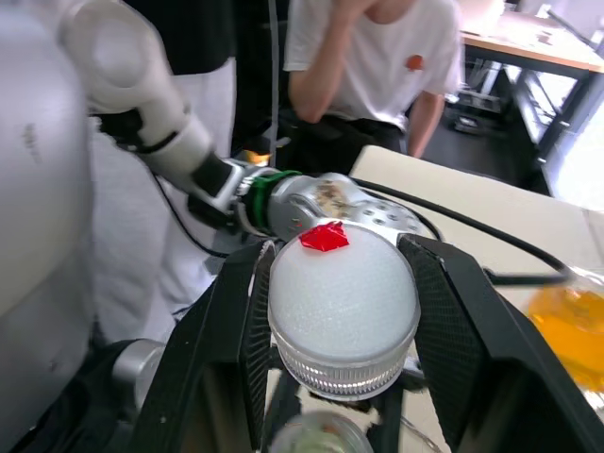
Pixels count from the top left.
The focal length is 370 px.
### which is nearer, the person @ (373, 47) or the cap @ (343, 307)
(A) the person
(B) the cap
(B)

